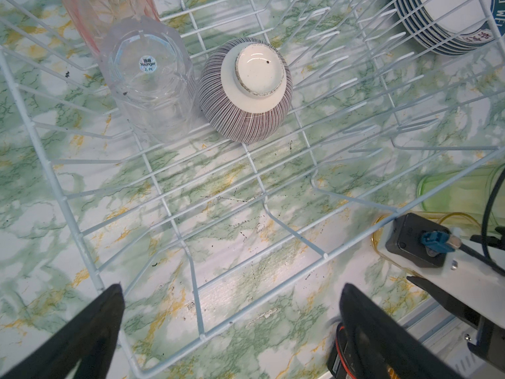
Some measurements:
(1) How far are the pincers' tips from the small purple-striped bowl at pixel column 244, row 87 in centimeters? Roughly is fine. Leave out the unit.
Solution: 17
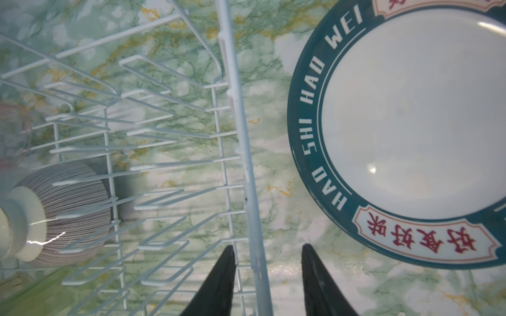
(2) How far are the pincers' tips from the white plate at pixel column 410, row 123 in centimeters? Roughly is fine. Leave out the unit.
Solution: 15
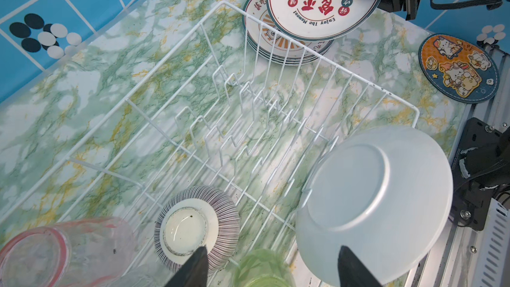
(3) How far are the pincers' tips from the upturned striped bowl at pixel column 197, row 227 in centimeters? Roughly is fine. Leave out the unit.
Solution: 17
